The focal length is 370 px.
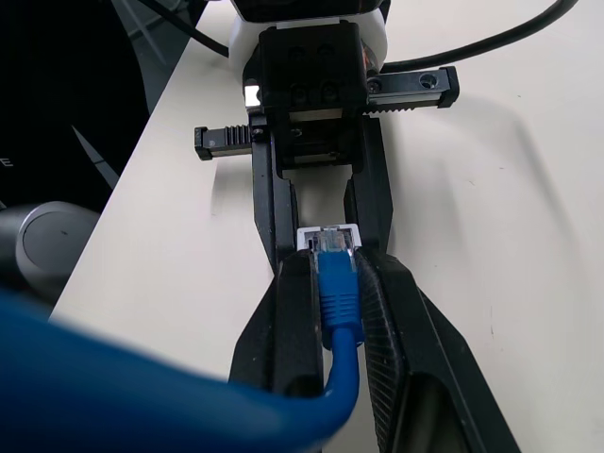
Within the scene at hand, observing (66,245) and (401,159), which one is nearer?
(401,159)

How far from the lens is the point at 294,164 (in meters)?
0.175

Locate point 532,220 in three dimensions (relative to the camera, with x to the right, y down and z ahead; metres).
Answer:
(0.103, -0.003, 0.162)

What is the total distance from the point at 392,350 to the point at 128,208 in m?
0.160

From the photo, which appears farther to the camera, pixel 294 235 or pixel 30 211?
pixel 30 211

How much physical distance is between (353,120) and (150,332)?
116 millimetres

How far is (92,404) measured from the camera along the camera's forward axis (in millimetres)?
61

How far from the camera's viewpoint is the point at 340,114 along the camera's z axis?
132 millimetres

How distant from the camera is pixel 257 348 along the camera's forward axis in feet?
0.217

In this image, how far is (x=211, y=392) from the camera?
6.2 centimetres

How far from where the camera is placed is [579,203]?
0.165 metres

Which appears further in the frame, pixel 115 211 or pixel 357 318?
pixel 115 211

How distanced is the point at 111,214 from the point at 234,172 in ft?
0.212

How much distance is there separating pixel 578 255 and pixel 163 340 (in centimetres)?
17.2

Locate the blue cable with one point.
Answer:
(338,292)

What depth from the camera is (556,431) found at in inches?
4.72

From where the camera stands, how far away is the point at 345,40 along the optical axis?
0.126 metres

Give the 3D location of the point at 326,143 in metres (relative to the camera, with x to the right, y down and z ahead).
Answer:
(0.012, -0.035, 0.157)
